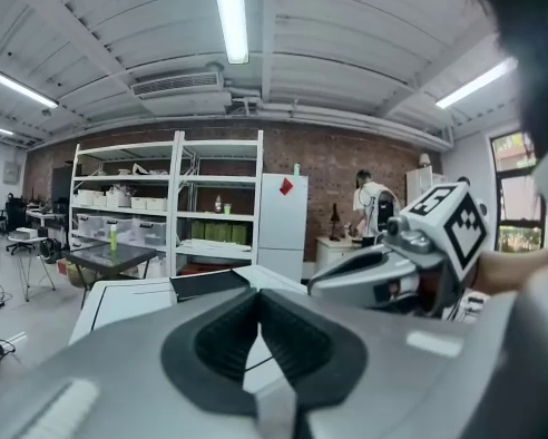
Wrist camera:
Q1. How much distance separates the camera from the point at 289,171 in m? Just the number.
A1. 2.51

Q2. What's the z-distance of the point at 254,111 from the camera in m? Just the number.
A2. 2.26

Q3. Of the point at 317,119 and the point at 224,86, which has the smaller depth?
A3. point at 224,86

